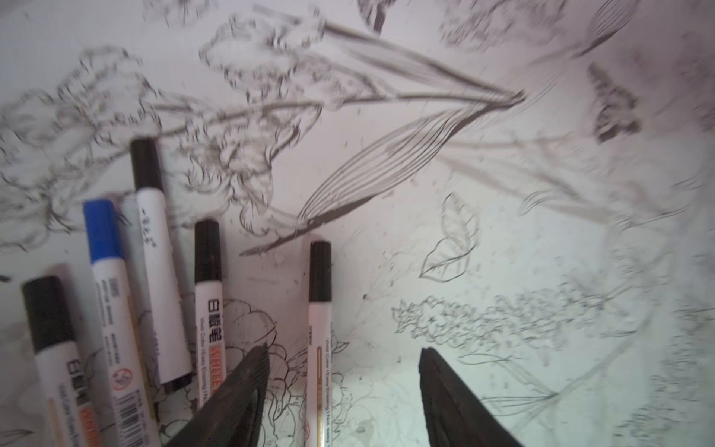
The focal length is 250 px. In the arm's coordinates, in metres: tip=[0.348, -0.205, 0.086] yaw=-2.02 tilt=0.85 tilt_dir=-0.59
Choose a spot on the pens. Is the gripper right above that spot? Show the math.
Pens: pixel (162, 270)
Going straight down, the gripper lands at: (325, 350)
Offset right in the picture ~ -0.091 m
Offset up in the picture ~ 0.038 m
Picture right, in the arm's axes = (cos(yaw), sin(yaw)) = (cos(-2.02), sin(-2.02)) = (-0.434, -0.901)
Picture up, in the arm's axes = (-sin(yaw), cos(yaw)) = (0.901, -0.434)
Move = offset right * picture right + offset up * picture up = -0.091 * (-0.434, -0.901) + 0.038 * (0.901, -0.434) = (0.074, 0.065) m
Target = tip + move = (0.348, -0.205) + (0.074, 0.065) = (0.422, -0.140) m
Length of the move = sqrt(0.074**2 + 0.065**2) = 0.098 m
Lined up (within 0.02 m)? 0.098 >= 0.02, so no
